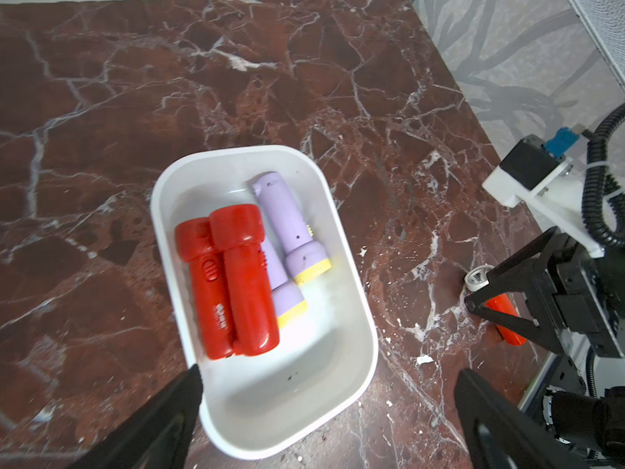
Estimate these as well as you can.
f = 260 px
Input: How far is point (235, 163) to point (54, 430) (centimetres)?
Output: around 25.1 centimeters
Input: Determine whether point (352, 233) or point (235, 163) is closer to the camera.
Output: point (235, 163)
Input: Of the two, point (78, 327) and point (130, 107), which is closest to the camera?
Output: point (78, 327)
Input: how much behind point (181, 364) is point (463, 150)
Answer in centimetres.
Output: around 23.5 centimeters
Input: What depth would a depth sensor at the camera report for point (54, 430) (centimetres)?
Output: around 22.0 centimeters
